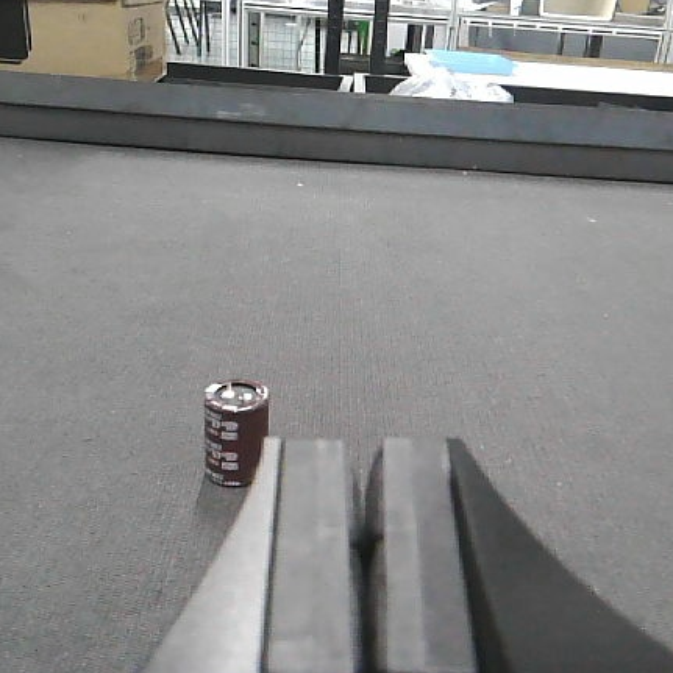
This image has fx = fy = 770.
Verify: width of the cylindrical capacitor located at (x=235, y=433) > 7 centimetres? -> No
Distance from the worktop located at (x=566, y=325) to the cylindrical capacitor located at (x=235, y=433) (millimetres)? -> 294 millimetres
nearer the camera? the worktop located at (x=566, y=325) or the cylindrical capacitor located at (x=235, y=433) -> The cylindrical capacitor
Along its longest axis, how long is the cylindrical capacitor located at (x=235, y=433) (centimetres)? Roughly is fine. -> 5 centimetres
